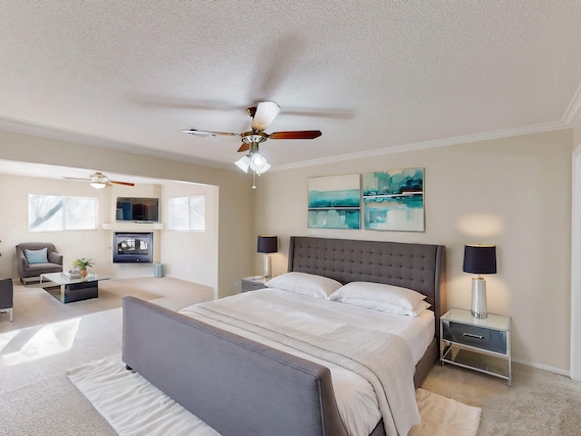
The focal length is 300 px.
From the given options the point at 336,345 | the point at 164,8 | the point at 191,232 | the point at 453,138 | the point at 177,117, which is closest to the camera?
the point at 164,8

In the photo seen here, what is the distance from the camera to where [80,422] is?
85.7 inches

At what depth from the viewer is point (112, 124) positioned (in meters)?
3.03

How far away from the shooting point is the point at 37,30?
1.56m

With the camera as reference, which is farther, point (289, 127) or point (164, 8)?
point (289, 127)

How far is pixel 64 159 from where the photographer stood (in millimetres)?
3452

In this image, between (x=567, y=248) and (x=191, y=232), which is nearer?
(x=567, y=248)

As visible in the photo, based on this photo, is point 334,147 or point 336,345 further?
point 334,147

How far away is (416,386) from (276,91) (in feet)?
8.98

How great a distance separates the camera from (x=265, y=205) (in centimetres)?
551

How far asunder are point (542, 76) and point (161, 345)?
134 inches

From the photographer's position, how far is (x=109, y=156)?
3841 millimetres

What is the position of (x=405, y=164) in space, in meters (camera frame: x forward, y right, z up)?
(3.92, 1.49, 0.68)

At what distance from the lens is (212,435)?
1.95m

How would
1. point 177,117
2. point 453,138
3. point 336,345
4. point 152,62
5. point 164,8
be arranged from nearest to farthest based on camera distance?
point 164,8 < point 152,62 < point 336,345 < point 177,117 < point 453,138

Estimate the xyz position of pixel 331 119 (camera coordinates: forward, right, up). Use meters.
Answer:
(2.94, 0.39, 0.95)

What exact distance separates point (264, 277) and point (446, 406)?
10.2ft

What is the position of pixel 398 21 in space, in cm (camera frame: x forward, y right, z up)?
(151, 54, 97)

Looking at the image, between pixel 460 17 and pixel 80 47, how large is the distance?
6.69 ft

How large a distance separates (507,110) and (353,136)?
1.43 metres

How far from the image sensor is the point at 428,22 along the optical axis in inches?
59.8

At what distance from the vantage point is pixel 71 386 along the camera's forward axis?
8.64ft

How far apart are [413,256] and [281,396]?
2.65m
